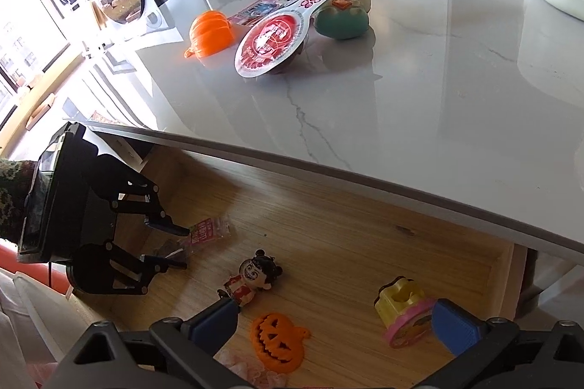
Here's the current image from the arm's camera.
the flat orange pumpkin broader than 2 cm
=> yes
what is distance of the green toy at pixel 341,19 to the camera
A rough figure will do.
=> 17 cm
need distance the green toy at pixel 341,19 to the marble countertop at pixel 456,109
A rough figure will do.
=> 10 cm
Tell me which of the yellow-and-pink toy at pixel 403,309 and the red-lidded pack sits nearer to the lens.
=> the red-lidded pack
